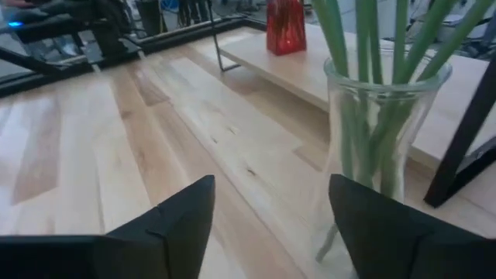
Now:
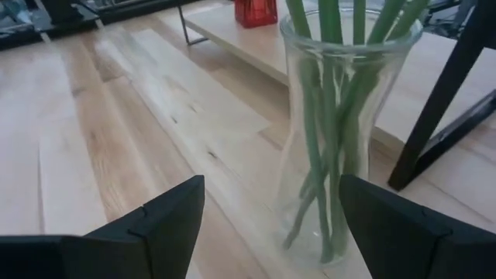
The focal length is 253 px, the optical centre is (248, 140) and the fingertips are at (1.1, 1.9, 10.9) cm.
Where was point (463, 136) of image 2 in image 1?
out of view
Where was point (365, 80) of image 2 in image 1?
[398, 114]
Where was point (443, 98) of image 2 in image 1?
[474, 120]
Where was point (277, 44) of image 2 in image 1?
[306, 69]
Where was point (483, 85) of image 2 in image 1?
out of view
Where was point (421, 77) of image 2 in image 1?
[454, 99]
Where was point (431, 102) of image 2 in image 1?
[463, 125]
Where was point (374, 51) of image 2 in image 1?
[406, 90]
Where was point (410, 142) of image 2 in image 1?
[446, 159]
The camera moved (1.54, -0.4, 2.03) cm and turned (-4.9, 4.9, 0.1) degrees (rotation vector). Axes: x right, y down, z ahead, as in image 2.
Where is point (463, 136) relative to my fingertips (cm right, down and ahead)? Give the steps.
In image 1: out of view, so can't triangulate
Depth ≈ 23.8 cm
Right of the camera ≈ 20.5 cm
Down from the camera ≈ -0.4 cm
From the fingertips = (right, down, depth) − fingertips = (20.5, -0.4, 23.8) − (1.1, 1.9, 10.9) = (19.4, -2.3, 12.9) cm
Between the fingers? no
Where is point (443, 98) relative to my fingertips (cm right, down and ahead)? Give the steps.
In image 1: (474, 120)
Lens distortion: small
With the camera's turn undone = (474, 120) rotated by (4.9, -4.9, -0.1) degrees = (440, 100)
Parallax in x = 440 − 443 = -3 px, too small to triangulate
Depth ≈ 14.4 cm
Right of the camera ≈ 11.3 cm
Down from the camera ≈ -2.5 cm
From the fingertips = (right, down, depth) − fingertips = (11.3, -2.5, 14.4) − (1.1, 1.9, 10.9) = (10.2, -4.4, 3.5) cm
Between the fingers? no
